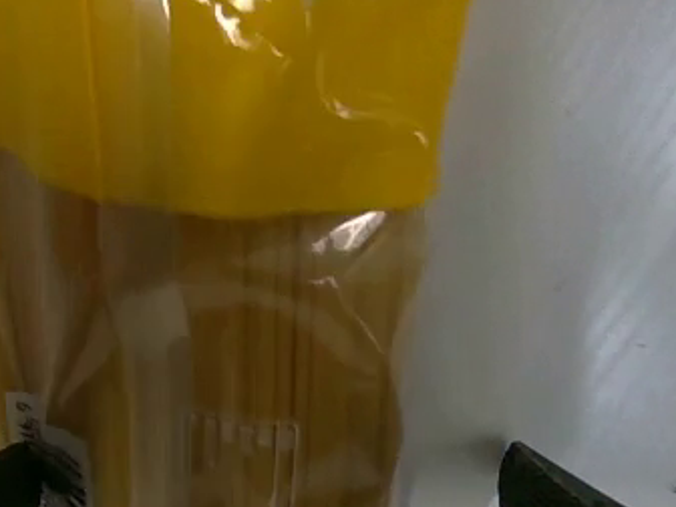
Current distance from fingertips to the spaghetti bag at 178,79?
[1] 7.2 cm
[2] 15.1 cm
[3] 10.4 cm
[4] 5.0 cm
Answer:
1
